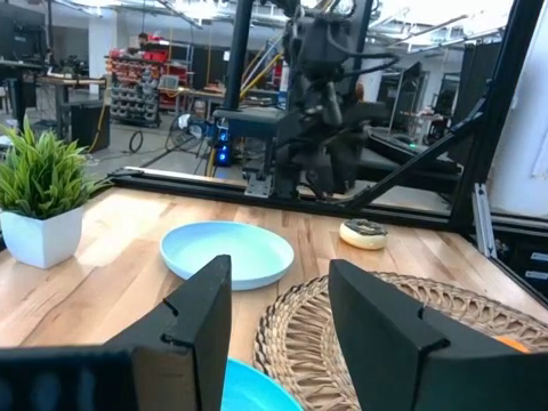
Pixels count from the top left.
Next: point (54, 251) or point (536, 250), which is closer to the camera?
point (54, 251)
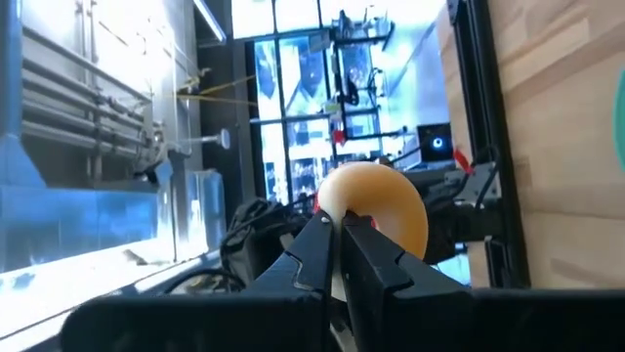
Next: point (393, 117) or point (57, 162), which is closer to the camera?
point (57, 162)
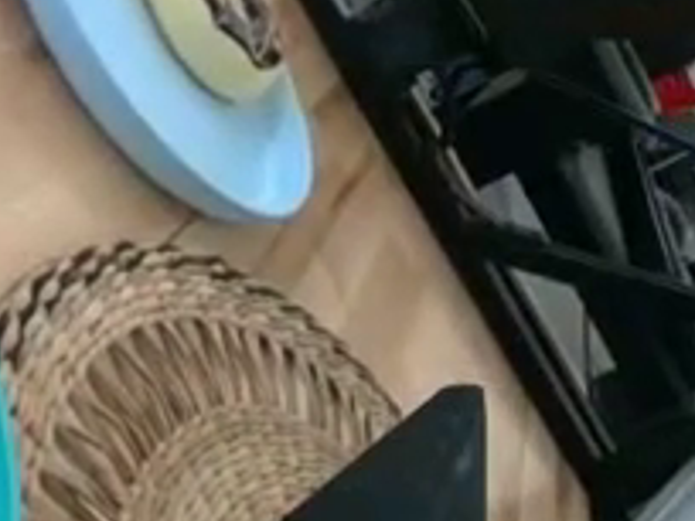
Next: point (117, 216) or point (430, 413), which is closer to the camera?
point (430, 413)
